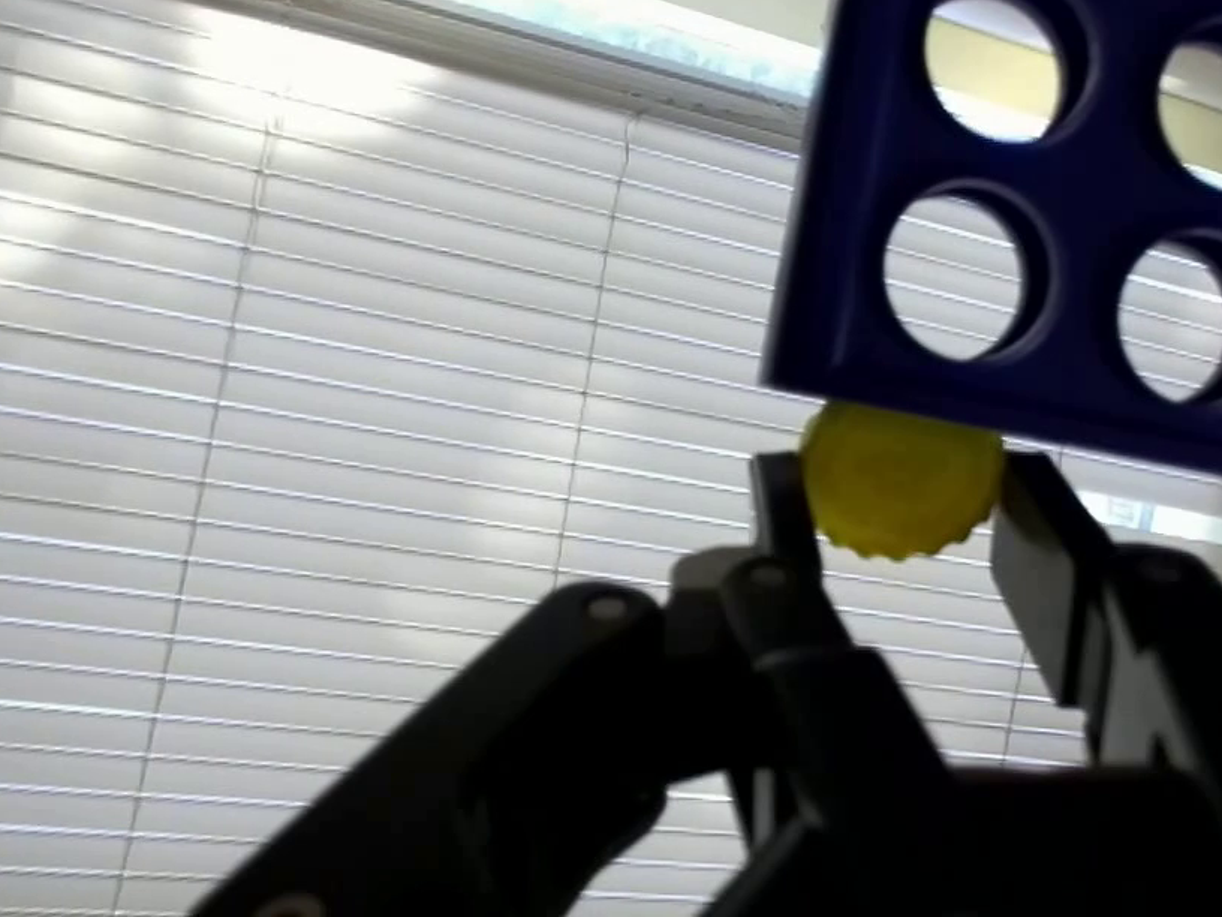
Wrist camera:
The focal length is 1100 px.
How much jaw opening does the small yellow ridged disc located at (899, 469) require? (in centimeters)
About 2.9 cm

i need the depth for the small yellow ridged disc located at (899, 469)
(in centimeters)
About 15.9 cm

